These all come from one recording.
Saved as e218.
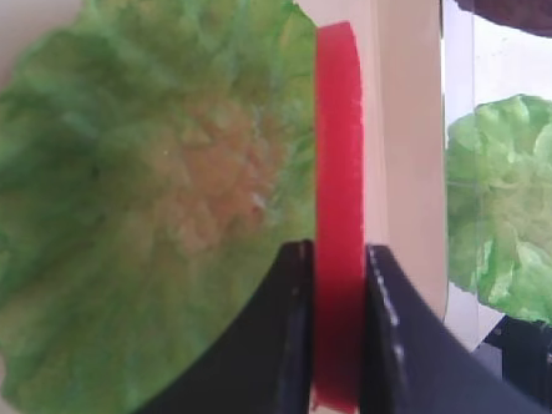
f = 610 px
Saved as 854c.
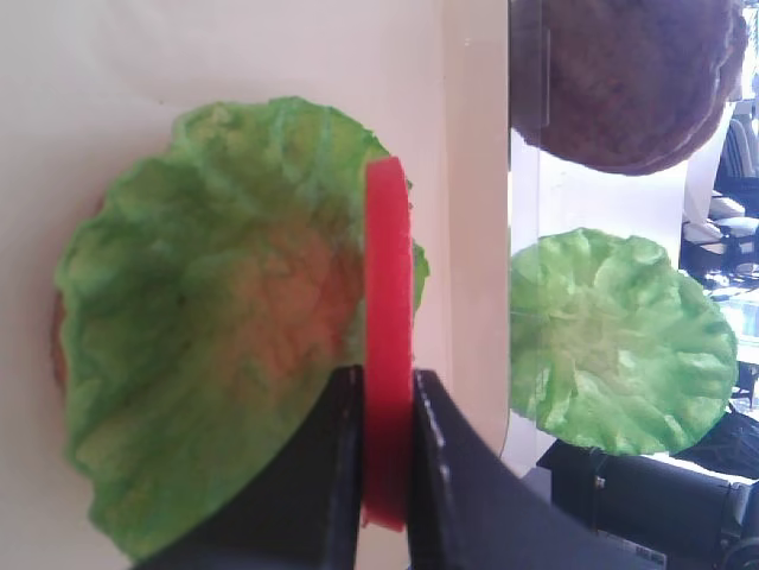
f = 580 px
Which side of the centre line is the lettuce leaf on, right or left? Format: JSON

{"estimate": "right"}

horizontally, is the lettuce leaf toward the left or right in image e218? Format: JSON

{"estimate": "left"}

